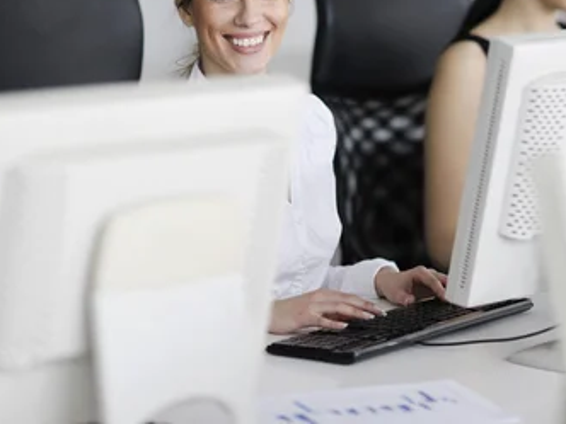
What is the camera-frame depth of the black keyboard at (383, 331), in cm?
221.1
